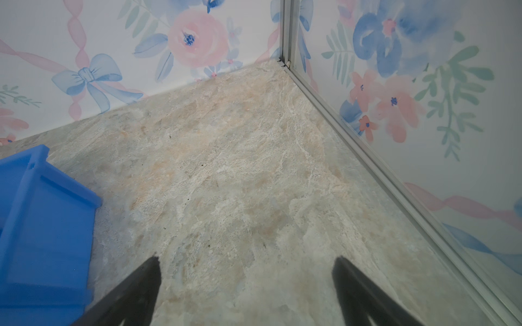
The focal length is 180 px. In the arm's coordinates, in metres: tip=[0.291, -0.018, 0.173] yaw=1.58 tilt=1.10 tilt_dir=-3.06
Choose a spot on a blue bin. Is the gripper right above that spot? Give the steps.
Blue bin: pixel (47, 206)
Going straight down, the gripper lands at: (266, 287)
Offset right in the image ≈ -0.267 m
Offset up in the image ≈ 0.081 m
Image right, in the arm's axes = (cos(yaw), sin(yaw)) = (cos(1.58), sin(1.58)) = (-0.009, 1.000)
Image up, in the arm's axes = (-sin(yaw), cos(yaw)) = (-1.000, -0.009)
Move = offset right × image right + offset up × image up = -0.267 × (-0.009, 1.000) + 0.081 × (-1.000, -0.009) = (-0.079, -0.268) m
Goal = tip + move = (0.291, -0.018) + (-0.079, -0.268) = (0.212, -0.286) m
Length of the move = √((-0.079)² + (-0.268)²) = 0.279 m
Lined up (within 0.02 m)? 0.279 ≥ 0.02, so no
